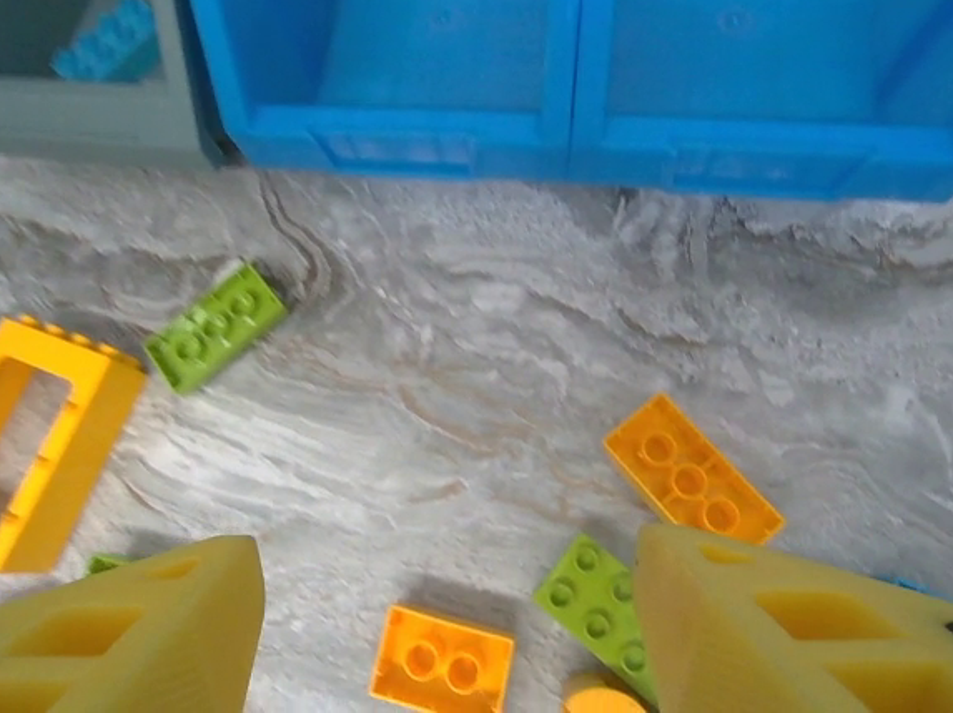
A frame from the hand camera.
Going by the photo, to move the lime brick located at (215, 326) to where the green brick located at (596, 595) is, would you go right or left?
=> right
The green brick located at (596, 595) doesn't move. Which way, right or left, does the orange two-stud brick located at (441, 663) need to travel in the image to reach it?
=> right
Is the gripper located right or left of the blue bin located at (571, 49) in the camera view?
=> left
The lime brick located at (215, 326) doesn't move. Which direction in the frame, up or down, does the blue bin located at (571, 49) have to travel to reach it?
=> down
With respect to the picture, does the orange two-stud brick located at (441, 663) head down or up to reach the blue bin located at (571, 49)?
=> up
